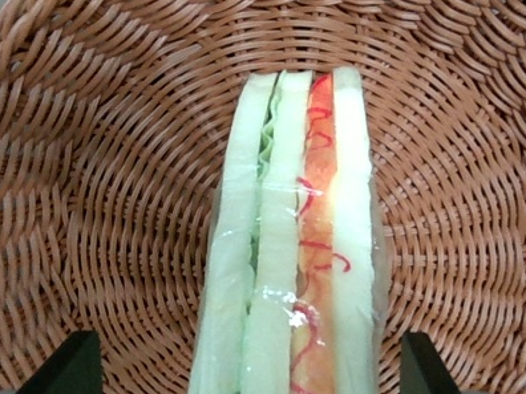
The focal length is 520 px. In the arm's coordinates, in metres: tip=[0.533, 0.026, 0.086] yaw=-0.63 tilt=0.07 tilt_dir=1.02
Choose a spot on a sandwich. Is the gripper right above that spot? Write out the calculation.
Sandwich: pixel (290, 275)
Spot straight below the gripper: (254, 340)
Offset right in the picture ≈ 0.012 m
Offset up in the picture ≈ 0.025 m
Picture right, in the arm's axes = (cos(yaw), sin(yaw)) = (cos(-0.63), sin(-0.63)) = (0.808, -0.589)
Picture up, in the arm's axes = (-sin(yaw), cos(yaw)) = (0.589, 0.808)
Move = offset right × picture right + offset up × picture up = 0.012 × (0.808, -0.589) + 0.025 × (0.589, 0.808) = (0.024, 0.013) m
Target = tip + move = (0.533, 0.026) + (0.024, 0.013) = (0.557, 0.039) m
Length of the move = √(0.024² + 0.013²) = 0.027 m
Lined up (within 0.02 m)? 0.027 ≥ 0.02, so no
